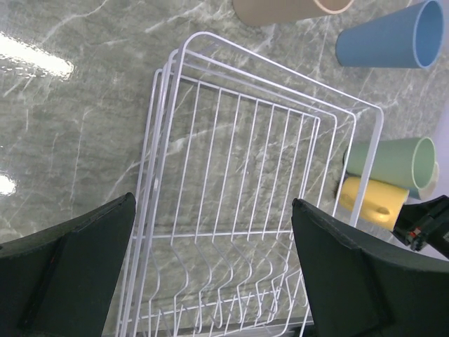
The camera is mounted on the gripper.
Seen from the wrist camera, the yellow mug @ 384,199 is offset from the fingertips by 28.4 cm right.
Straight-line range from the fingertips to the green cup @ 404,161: 41.2 cm.
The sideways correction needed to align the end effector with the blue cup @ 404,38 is 24.5 cm right.
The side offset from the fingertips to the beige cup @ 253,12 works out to 3.8 cm right.
